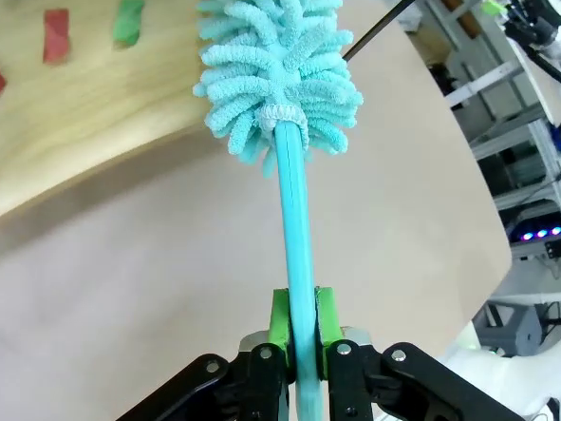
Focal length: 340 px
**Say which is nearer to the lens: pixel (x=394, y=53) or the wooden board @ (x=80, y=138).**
wooden board @ (x=80, y=138)

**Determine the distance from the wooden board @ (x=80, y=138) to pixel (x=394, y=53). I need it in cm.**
54.9

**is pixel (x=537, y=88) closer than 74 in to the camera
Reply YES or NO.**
YES.

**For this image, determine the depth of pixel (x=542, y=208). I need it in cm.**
174.1

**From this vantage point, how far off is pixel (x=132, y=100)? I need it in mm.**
203

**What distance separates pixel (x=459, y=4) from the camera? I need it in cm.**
239.6

